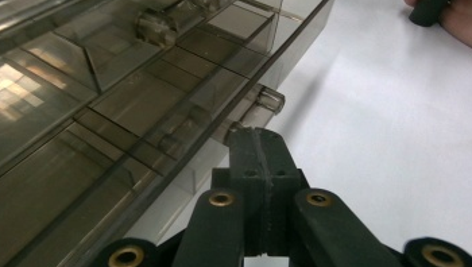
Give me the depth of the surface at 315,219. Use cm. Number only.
6.5
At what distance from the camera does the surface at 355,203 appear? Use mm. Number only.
160
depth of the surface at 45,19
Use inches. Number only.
2.6
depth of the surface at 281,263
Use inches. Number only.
5.3
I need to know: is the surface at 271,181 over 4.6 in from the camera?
no
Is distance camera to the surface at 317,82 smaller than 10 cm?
no
